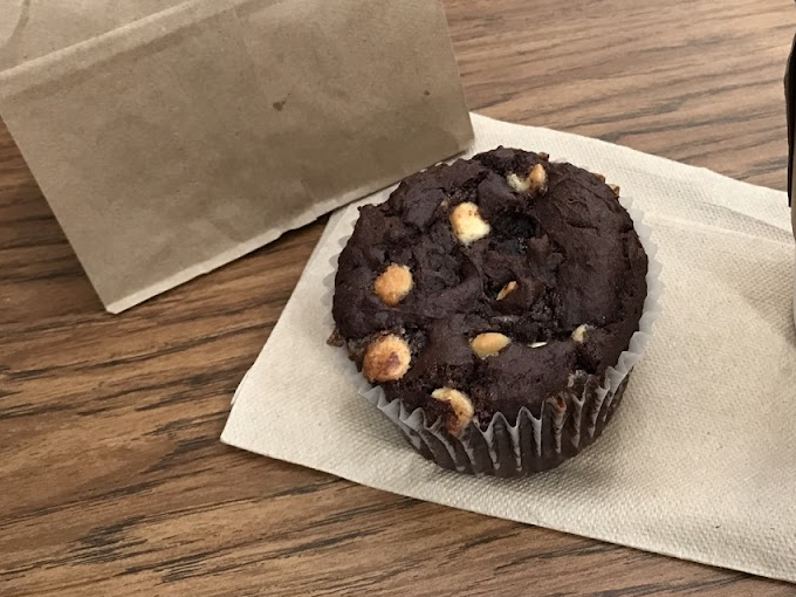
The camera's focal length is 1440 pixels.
Does the muffin paper liner at column 525, row 427 stretch wider than 100 millimeters?
no
Would you say the chocolate muffin at column 495, row 306 is wider than 50 millimeters?
yes
Quick check: how far is the chocolate muffin at column 495, row 306 from the muffin paper liner at column 525, row 427?
roughly 36 millimeters
How far does the camera sit from the muffin paper liner at column 525, row 427?
roughly 379 millimeters
